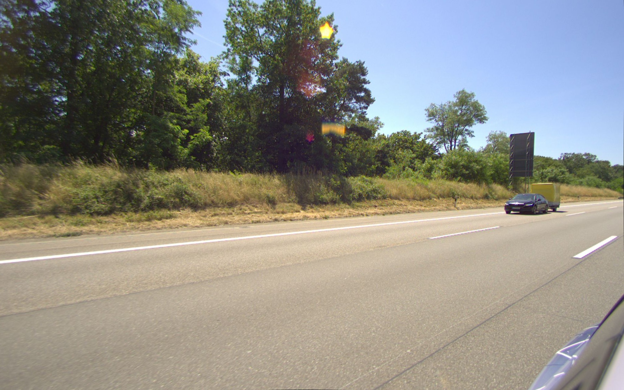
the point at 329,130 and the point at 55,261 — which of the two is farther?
the point at 329,130

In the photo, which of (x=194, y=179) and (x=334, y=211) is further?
(x=334, y=211)

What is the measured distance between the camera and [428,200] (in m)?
27.2

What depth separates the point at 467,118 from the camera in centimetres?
5160

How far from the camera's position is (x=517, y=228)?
13.0 m

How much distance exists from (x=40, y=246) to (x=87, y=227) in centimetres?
263

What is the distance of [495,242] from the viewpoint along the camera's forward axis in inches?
367

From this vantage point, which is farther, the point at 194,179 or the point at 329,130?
the point at 329,130

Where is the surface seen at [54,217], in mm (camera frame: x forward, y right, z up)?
(11359, -8927, -900)

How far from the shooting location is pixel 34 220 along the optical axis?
1097 cm

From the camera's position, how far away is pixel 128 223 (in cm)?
1221

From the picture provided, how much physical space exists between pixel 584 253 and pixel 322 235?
695cm

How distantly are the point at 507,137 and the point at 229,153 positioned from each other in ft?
177

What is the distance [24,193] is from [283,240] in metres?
9.63

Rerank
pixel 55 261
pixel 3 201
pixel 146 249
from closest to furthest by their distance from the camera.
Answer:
pixel 55 261, pixel 146 249, pixel 3 201

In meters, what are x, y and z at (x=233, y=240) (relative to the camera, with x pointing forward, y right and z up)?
(9.50, -2.20, -1.40)

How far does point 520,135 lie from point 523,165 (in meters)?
4.14

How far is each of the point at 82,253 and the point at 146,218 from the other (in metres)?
5.63

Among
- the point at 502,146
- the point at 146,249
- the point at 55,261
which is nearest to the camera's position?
the point at 55,261

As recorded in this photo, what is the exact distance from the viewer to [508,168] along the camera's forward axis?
161 feet

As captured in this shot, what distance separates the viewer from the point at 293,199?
62.5 ft

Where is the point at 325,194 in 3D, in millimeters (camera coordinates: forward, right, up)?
(20598, 1151, -219)

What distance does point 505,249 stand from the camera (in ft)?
26.9
